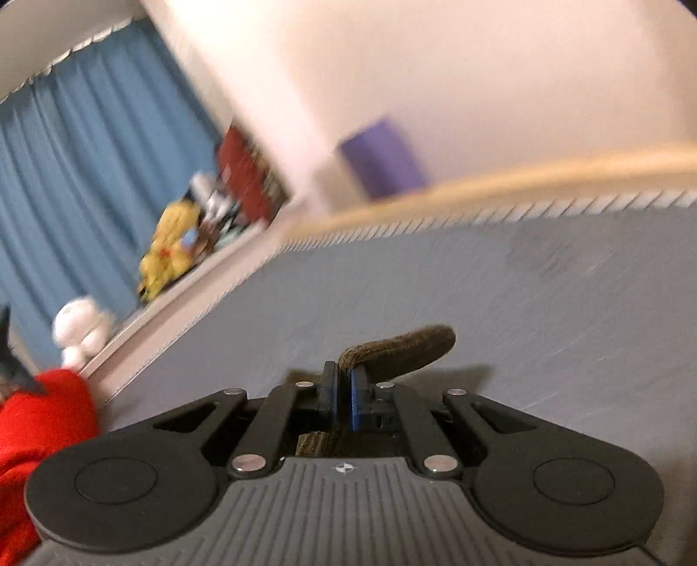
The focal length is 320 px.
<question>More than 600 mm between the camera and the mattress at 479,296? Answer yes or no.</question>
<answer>no</answer>
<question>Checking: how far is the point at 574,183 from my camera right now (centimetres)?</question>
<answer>about 34.8 cm</answer>
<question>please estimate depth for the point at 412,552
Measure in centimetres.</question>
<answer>about 3.5 cm</answer>
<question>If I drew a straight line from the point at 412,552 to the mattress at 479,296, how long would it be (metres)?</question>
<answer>about 0.308 m</answer>
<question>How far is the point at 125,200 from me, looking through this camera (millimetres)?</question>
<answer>about 1375 mm</answer>
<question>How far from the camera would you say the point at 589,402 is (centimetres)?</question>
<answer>about 15.4 cm</answer>
